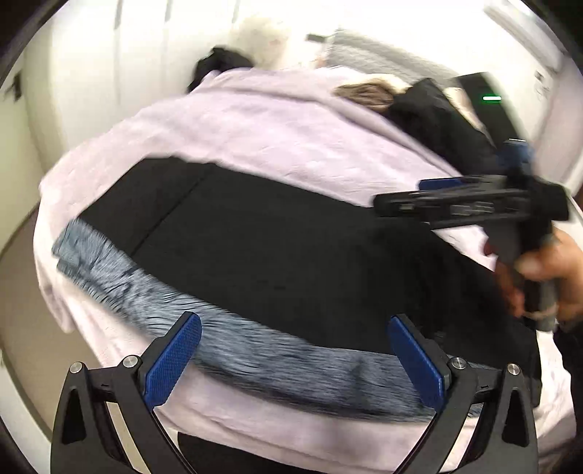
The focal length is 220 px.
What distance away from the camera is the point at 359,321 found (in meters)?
0.153

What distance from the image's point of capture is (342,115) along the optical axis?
0.459m

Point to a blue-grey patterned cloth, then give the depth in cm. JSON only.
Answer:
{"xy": [254, 350], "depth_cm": 12.9}

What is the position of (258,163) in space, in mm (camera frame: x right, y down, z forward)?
(-45, -111, 277)

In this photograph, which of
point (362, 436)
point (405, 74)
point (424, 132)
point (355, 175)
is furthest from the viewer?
point (405, 74)

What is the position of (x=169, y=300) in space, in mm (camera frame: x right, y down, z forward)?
(-84, 35, 135)

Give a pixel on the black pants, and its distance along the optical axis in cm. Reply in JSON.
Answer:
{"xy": [276, 248], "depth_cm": 17.9}

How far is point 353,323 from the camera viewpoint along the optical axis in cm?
15.1

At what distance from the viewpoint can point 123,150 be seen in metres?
0.237

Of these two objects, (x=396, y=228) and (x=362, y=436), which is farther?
(x=396, y=228)

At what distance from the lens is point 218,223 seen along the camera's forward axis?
0.182 metres

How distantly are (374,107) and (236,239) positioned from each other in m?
0.551

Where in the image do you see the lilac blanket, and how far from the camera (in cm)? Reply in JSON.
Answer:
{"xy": [276, 123], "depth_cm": 35.7}

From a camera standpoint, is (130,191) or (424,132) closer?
(130,191)

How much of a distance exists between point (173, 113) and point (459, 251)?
513 mm

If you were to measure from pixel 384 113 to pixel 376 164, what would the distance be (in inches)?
11.88

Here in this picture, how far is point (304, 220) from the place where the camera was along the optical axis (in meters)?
0.205

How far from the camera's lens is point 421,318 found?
0.166 metres

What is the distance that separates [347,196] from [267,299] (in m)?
0.177

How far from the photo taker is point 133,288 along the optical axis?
134 millimetres
